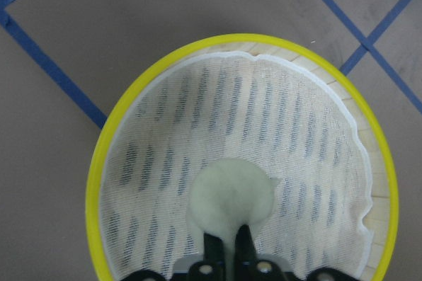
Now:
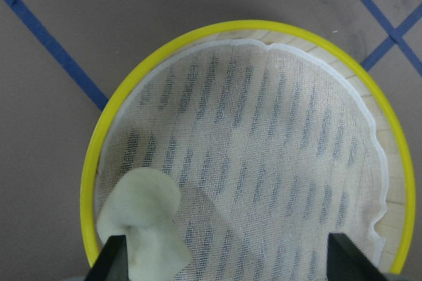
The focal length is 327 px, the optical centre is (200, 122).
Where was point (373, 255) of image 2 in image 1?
[363, 248]
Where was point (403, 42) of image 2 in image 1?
[375, 49]
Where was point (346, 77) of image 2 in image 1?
[327, 83]
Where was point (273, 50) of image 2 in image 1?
[259, 61]
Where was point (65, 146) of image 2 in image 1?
[64, 161]
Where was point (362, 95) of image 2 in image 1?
[343, 99]
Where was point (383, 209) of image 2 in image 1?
[369, 203]
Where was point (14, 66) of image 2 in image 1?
[10, 85]
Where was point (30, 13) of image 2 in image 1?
[25, 33]
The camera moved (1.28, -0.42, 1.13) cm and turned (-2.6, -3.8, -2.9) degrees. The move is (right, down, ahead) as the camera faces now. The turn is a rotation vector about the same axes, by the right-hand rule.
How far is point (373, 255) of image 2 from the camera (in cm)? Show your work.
Same point in image 1: (363, 248)
Lens distortion: small
Corrected for the turn = (363, 248) rotated by (2.6, 3.8, 2.9) degrees = (381, 244)
Parallax in y = 244 − 255 = -11 px
Pixels from centre = 244 − 122 = 122 px
Depth = (focal length × move down − pixels from centre × move ahead) ÷ parallax = (327 × (-0.42) − 122 × 1.13) ÷ (-11) = (-137.34 − 137.86) ÷ (-11) = -275.2 ÷ (-11) = 25.0 cm
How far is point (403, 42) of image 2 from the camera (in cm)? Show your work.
Same point in image 1: (375, 49)
Lens distortion: small
Corrected for the turn = (375, 49) rotated by (2.6, 3.8, 2.9) degrees = (410, 40)
Parallax in x = 410 − 403 = 7 px, too small to triangulate
Estimated depth ≈ 30.8 cm
